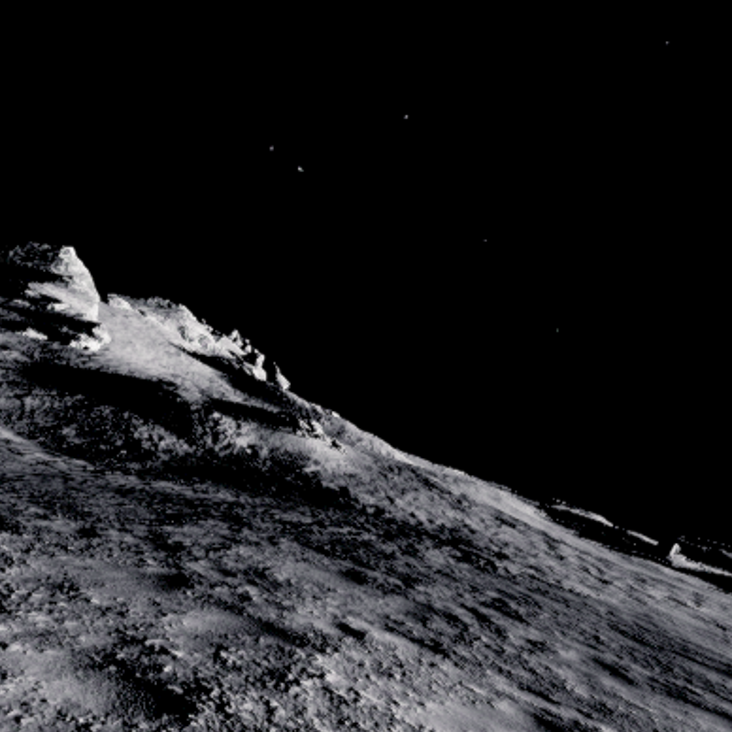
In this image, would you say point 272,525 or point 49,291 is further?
point 49,291

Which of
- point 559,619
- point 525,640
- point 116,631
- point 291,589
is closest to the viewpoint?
point 116,631

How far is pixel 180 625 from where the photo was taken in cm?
479

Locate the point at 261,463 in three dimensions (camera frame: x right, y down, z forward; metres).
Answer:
(-5.90, 5.79, 34.97)

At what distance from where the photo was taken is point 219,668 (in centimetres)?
387

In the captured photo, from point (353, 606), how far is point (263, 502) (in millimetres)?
13684

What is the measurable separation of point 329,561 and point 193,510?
4104 millimetres

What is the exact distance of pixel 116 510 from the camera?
439 inches

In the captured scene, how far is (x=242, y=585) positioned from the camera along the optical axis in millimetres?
7250

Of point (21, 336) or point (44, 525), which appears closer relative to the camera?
point (44, 525)

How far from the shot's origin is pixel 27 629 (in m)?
3.88

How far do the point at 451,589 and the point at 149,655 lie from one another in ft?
27.2

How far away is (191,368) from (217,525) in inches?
2609

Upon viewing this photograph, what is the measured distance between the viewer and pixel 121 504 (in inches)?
475

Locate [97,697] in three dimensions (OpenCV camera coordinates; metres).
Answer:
(-1.32, 1.66, 3.01)

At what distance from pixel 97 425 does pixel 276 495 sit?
1284 centimetres

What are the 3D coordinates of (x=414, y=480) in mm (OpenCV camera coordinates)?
(3844, 9042, 45989)

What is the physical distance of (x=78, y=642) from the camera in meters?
3.82

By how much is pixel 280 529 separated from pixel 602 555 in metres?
34.8

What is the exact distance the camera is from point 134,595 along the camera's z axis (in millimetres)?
5492

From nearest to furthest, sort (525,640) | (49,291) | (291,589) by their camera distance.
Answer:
(291,589)
(525,640)
(49,291)

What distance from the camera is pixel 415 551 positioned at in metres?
16.3

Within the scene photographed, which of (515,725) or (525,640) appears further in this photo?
(525,640)
